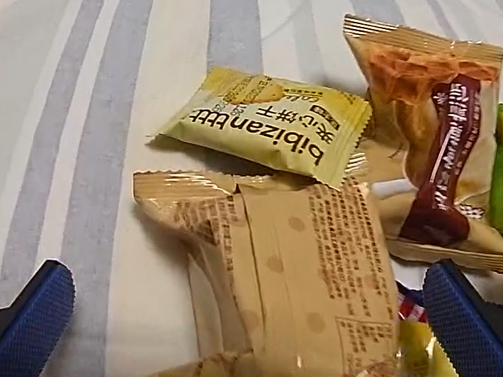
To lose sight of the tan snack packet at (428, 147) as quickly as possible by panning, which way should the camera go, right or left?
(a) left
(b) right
a
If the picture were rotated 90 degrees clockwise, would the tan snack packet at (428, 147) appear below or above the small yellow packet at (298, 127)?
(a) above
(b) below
b
